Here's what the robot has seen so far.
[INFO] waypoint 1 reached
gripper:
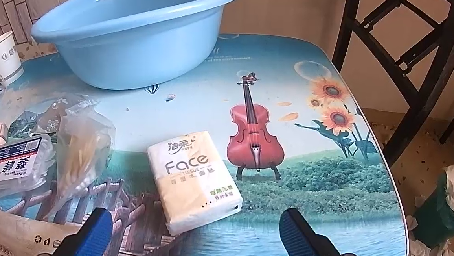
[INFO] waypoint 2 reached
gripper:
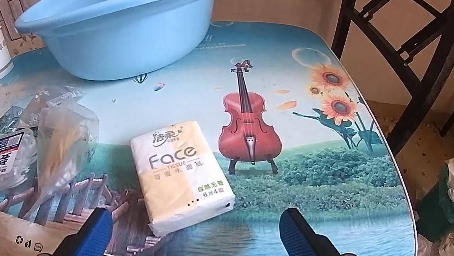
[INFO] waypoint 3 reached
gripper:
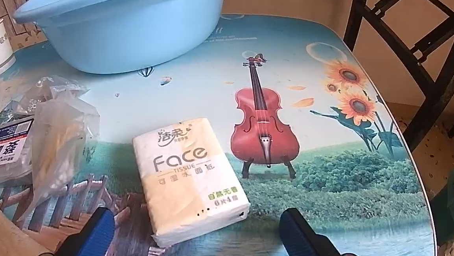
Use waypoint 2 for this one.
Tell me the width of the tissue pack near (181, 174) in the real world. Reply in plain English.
The real-world width of the tissue pack near (181, 174) is close to 4.6 centimetres.
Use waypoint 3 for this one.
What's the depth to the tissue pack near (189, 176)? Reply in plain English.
Along the camera's viewing axis, the tissue pack near (189, 176) is 11.8 centimetres out.
